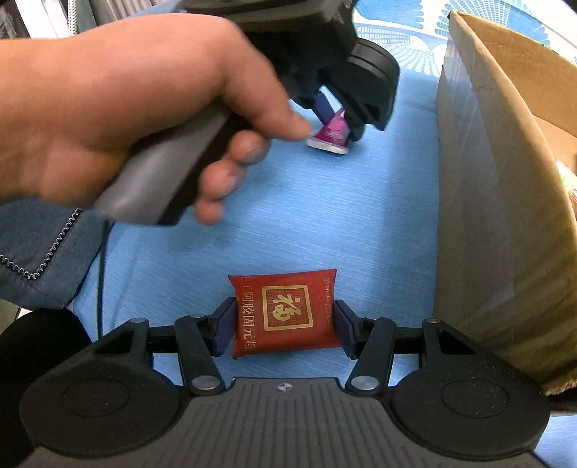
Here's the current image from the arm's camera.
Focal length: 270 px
Query: How much distance separates the camera from the spot at pixel (x=135, y=302)?
Result: Along the camera's viewing axis, the spot at pixel (x=135, y=302) is 0.187 m out.
Query: Distance from camera to the spot at pixel (x=308, y=364): does it exceed 0.31 m?
Result: no
Query: what's the real distance the spot at pixel (x=344, y=99) to the spot at pixel (x=373, y=308)
Result: The spot at pixel (x=344, y=99) and the spot at pixel (x=373, y=308) are 0.139 m apart.
Query: Is the spot at pixel (x=373, y=308) farther from the camera than the spot at pixel (x=244, y=66), or is it the other way around?
Result: Of the spot at pixel (x=373, y=308) and the spot at pixel (x=244, y=66), the more distant from the viewpoint is the spot at pixel (x=373, y=308).
